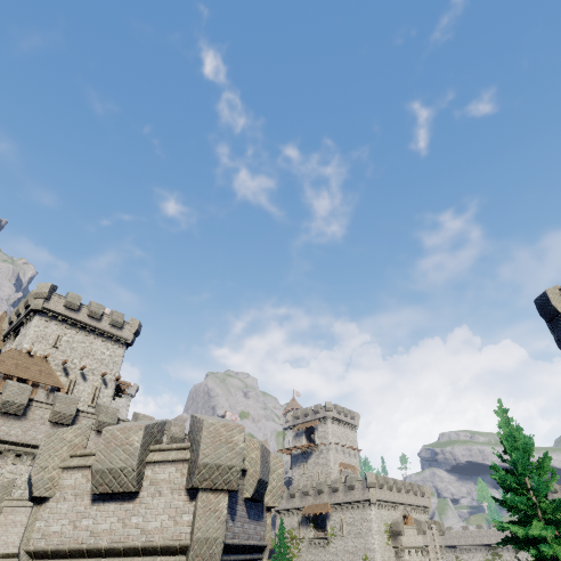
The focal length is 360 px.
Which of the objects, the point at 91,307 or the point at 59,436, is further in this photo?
the point at 91,307

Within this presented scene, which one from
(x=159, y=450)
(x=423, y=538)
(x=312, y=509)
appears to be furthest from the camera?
(x=312, y=509)

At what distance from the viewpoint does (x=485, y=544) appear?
2531 inches

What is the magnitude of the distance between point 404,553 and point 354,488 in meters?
10.8

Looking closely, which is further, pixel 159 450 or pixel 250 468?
pixel 250 468

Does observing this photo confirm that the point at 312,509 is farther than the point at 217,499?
Yes

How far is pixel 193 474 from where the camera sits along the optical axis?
979cm

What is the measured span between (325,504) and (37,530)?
180 ft

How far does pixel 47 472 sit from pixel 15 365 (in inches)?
1165

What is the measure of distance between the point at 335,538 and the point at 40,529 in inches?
2145

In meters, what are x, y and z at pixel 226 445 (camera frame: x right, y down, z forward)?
(-1.55, 4.90, 10.44)

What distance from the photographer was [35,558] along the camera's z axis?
987 centimetres

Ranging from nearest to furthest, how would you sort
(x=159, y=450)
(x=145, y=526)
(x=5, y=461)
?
(x=145, y=526) < (x=159, y=450) < (x=5, y=461)

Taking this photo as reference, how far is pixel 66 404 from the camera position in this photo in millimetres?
25979

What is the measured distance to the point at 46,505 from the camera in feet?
34.8

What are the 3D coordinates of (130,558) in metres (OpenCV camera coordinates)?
(-3.94, 7.40, 9.32)

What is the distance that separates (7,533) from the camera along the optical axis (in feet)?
62.6

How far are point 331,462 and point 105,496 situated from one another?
2452 inches

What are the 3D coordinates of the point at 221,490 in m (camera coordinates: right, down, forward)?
(-1.64, 6.03, 10.00)

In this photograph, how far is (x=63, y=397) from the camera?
2602 centimetres

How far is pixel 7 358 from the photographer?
35.0 m

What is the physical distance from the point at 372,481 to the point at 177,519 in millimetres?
51045

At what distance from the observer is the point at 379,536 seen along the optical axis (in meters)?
48.0
